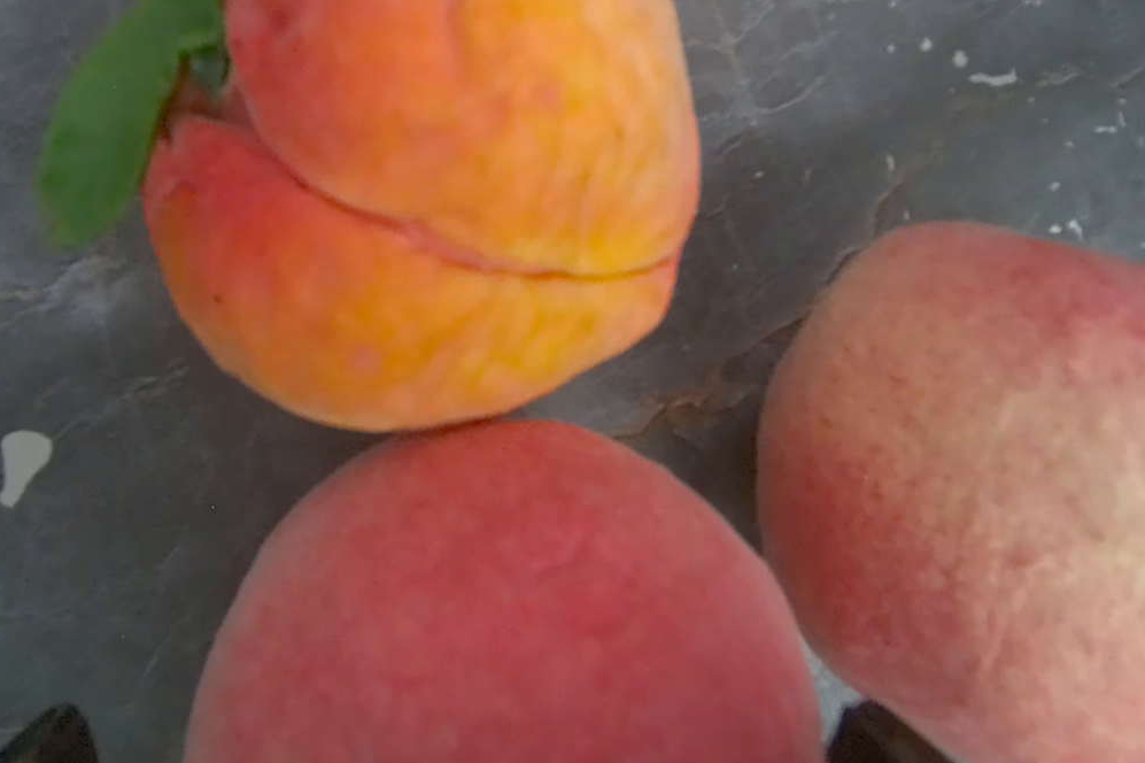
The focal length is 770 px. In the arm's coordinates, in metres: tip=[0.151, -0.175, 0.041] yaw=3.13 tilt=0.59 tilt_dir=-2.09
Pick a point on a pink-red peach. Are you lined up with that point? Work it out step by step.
Pink-red peach: at (507, 760)
Spot straight below the gripper: (458, 737)
Offset right in the image ~ -0.006 m, after correcting for the viewing angle (in raw pixels, the point is right of the landing spot)
Offset up in the image ~ 0.014 m, after correcting for the viewing angle (in raw pixels, the point is below the landing spot)
Image right, in the arm's axes = (cos(yaw), sin(yaw)) = (cos(3.13), sin(3.13)) = (-1.000, 0.012)
Image up, in the arm's axes = (-sin(yaw), cos(yaw)) = (-0.012, -1.000)
Move = offset right * image right + offset up * image up = -0.006 * (-1.000, 0.012) + 0.014 * (-0.012, -1.000) = (0.006, -0.014) m
New position = tip + move = (0.151, -0.175) + (0.006, -0.014) = (0.157, -0.189) m
Length of the move = sqrt(0.006**2 + (-0.014)**2) = 0.015 m
Lined up (within 0.02 m)? 0.015 < 0.02, so yes
